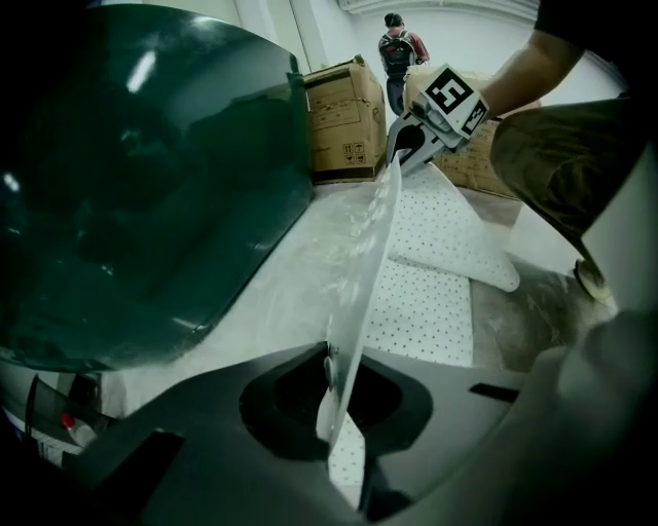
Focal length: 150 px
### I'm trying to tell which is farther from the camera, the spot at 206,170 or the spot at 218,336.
Between the spot at 206,170 and the spot at 218,336, the one lying at greater depth is the spot at 218,336.

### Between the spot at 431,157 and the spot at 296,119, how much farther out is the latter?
Along the optical axis, the spot at 296,119 is offset behind the spot at 431,157 by 172 mm.

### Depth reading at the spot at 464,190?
The range from the camera to the spot at 464,190 is 500 mm.

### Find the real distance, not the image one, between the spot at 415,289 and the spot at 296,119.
The spot at 415,289 and the spot at 296,119 are 570 mm apart.

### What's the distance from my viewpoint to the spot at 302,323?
From the look of it, the spot at 302,323 is 264 mm from the camera.

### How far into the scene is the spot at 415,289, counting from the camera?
In camera coordinates, the spot at 415,289 has a depth of 242 mm.

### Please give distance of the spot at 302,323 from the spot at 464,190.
From the spot at 302,323 to the spot at 464,190 it is 781 mm.

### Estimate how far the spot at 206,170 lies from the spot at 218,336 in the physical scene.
The actual distance between the spot at 218,336 and the spot at 206,170 is close to 317 mm.

